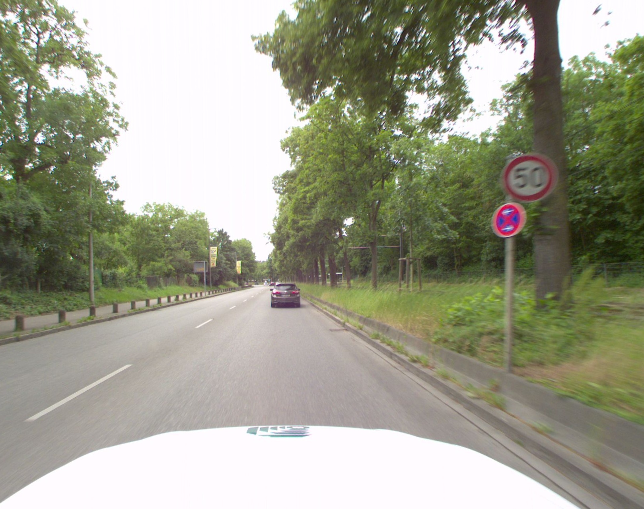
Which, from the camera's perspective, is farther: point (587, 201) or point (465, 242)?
point (465, 242)

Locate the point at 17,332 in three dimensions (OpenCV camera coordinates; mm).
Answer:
(-9690, 2419, 10970)

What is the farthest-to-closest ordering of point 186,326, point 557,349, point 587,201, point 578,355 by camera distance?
point 587,201, point 186,326, point 557,349, point 578,355

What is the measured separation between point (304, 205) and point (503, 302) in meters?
21.4

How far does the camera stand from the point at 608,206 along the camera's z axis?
23.9m

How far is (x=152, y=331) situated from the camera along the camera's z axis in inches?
453

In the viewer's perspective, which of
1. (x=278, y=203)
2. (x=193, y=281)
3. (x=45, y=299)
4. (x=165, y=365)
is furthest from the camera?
(x=193, y=281)

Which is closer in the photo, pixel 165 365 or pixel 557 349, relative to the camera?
pixel 557 349

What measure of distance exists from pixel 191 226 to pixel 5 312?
5095 cm

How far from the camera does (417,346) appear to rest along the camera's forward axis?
296 inches

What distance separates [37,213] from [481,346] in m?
22.1

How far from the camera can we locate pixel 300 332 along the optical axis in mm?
11509

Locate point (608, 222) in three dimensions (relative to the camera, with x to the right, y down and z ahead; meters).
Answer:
(15.70, -1.66, 24.06)

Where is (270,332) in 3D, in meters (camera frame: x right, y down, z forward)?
(-1.61, 2.31, 11.35)

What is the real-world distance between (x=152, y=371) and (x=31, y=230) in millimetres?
18479

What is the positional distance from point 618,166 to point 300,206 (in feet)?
56.4

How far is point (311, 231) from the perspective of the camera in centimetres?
2719

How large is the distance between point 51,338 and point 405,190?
13058 millimetres

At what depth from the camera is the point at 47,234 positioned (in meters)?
21.0

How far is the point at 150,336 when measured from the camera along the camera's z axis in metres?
10.3

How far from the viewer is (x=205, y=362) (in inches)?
273

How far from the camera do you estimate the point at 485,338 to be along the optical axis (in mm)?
6386

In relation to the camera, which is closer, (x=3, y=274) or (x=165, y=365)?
(x=165, y=365)
